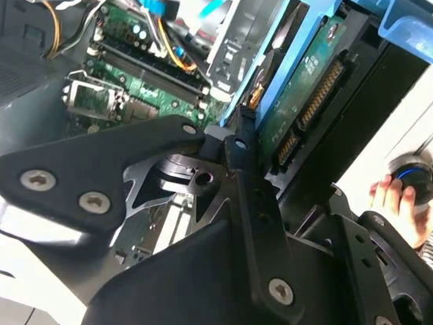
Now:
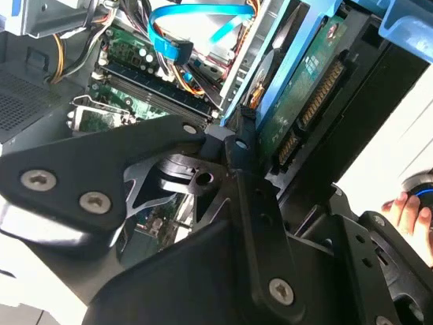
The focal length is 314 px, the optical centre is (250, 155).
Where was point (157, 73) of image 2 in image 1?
[150, 50]
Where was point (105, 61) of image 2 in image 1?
[100, 37]
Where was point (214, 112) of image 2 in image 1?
[205, 88]
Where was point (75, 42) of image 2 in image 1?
[71, 19]
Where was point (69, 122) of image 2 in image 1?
[64, 97]
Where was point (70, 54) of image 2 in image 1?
[66, 30]
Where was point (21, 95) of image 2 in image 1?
[18, 66]
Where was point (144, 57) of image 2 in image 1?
[138, 34]
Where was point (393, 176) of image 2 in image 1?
[379, 157]
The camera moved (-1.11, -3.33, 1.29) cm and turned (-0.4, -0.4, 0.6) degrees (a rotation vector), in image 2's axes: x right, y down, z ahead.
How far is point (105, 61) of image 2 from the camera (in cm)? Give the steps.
In image 1: (100, 37)
Lens distortion: small
With the camera's turn undone = (100, 37) rotated by (0.4, 0.4, -0.6) degrees = (101, 36)
Shift in y = 36 - 61 = -25 px
Pixels from centre = 36 - 155 = -119 px
Depth = (focal length * move down - pixels from centre * move ahead) / shift = (314 * (-3.33) - (-119) * 1.29) / (-25) = (-1045.62 - (-153.51)) / (-25) = -892.11 / (-25) = 35.7 cm
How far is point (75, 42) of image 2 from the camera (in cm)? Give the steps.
In image 1: (71, 19)
Lens distortion: small
With the camera's turn undone = (71, 19) rotated by (0.4, 0.4, -0.6) degrees = (72, 19)
Shift in y = 19 - 42 = -23 px
Pixels from centre = 19 - 155 = -136 px
Depth = (focal length * move down - pixels from centre * move ahead) / shift = (314 * (-3.33) - (-136) * 1.29) / (-23) = (-1045.62 - (-175.44)) / (-23) = -870.18 / (-23) = 37.8 cm
